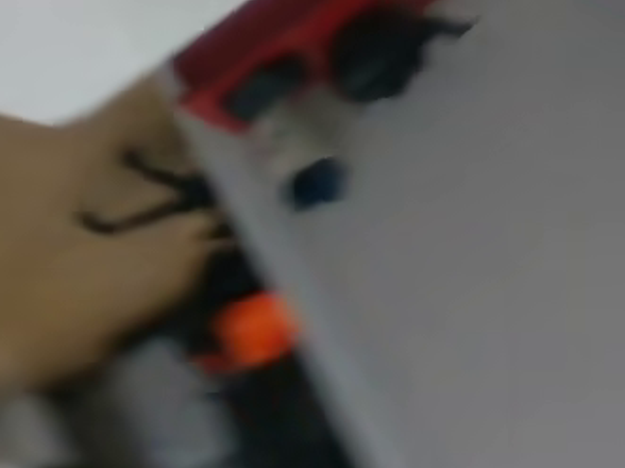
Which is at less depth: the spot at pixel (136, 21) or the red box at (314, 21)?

spot at pixel (136, 21)

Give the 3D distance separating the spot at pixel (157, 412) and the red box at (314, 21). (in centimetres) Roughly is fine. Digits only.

427

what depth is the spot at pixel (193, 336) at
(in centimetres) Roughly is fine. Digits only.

387

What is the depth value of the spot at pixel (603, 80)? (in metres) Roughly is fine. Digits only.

1.48

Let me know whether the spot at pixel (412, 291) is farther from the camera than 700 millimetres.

yep

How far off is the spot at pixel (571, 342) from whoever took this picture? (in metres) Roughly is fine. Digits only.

1.50

